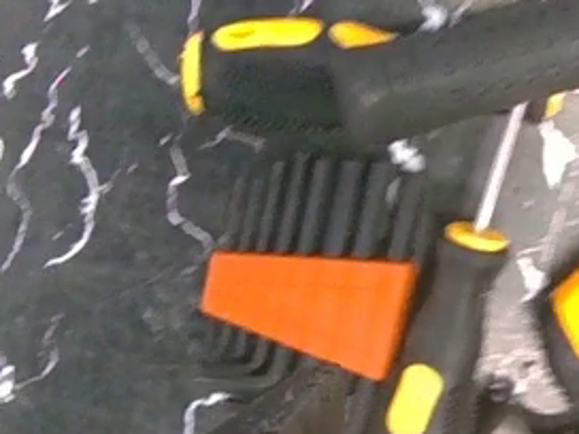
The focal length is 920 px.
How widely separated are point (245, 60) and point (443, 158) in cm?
5.7

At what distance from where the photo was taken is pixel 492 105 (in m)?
0.188

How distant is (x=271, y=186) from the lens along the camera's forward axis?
0.235 m

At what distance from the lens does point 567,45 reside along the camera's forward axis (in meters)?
0.184

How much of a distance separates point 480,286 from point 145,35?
9.9 centimetres

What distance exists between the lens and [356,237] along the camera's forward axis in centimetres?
23.2

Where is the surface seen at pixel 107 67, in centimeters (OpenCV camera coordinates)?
(-4.1, -3.5, 23.9)

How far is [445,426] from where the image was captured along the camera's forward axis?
223mm

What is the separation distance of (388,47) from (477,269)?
0.192 ft

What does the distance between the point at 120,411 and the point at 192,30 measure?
0.101 meters

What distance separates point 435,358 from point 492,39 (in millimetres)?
79

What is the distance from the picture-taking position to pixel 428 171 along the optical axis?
0.234 meters

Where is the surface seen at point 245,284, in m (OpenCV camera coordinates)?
(-0.010, 0.017, 0.235)

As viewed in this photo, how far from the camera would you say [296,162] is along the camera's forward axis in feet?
0.761

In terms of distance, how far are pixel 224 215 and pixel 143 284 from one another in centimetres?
2.8

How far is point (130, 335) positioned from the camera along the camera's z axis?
253 mm

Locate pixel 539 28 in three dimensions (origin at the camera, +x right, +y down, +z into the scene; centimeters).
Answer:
(5.1, -3.9, 18.5)

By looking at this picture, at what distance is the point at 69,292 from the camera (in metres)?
0.252
